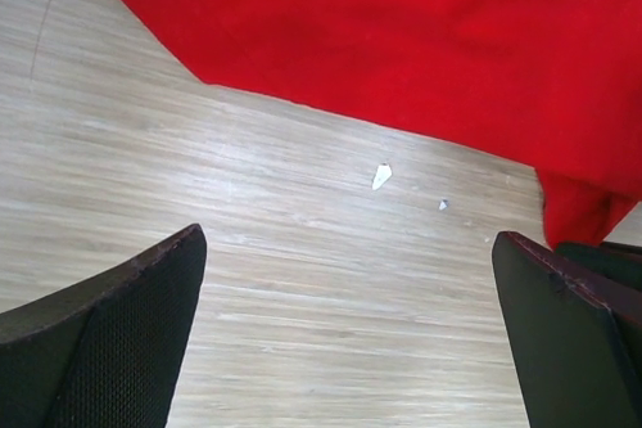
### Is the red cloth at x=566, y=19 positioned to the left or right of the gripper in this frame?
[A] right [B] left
[A] right

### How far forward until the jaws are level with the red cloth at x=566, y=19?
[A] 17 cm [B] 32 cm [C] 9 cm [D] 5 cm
[A] 17 cm

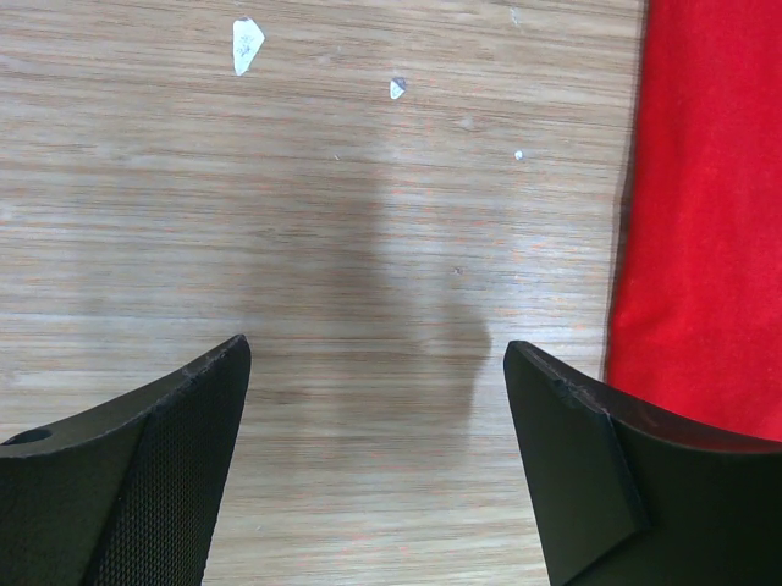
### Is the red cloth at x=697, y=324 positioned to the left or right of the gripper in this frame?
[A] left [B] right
[B] right

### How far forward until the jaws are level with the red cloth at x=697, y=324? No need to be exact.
2 cm.

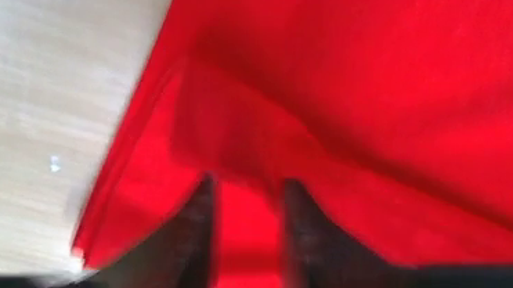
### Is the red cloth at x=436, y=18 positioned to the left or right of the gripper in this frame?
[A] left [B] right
[B] right

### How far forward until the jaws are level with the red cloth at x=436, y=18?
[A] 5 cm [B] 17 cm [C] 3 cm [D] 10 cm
[A] 5 cm

